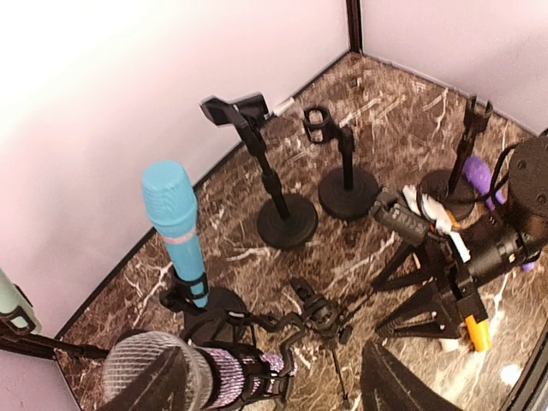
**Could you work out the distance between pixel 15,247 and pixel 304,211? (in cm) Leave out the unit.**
53.3

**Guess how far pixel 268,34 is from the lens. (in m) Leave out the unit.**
0.560

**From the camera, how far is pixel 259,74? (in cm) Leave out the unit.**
60.8

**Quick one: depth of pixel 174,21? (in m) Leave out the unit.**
0.408

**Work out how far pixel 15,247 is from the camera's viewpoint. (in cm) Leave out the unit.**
38.7

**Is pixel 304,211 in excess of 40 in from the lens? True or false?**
false

